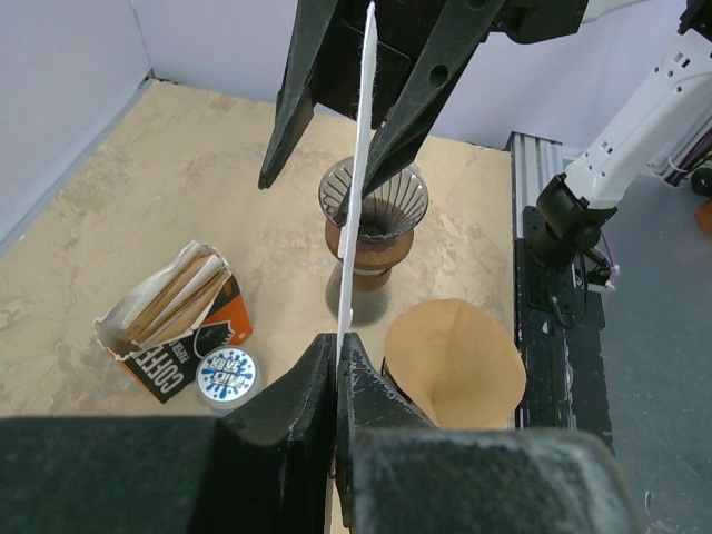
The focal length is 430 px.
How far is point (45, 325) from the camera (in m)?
0.532
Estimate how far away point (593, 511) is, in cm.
2.9
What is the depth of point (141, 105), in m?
0.795
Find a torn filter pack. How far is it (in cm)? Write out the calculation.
Pixel: (186, 312)
Endpoints: (124, 367), (234, 277)
Apparent span = sqrt((234 - 124)**2 + (367 - 277)**2) = 142 px
Physical span ~ 13.1 cm
Depth = focal length * physical span / apparent span = 430 * 13.1 / 142 = 39.7 cm
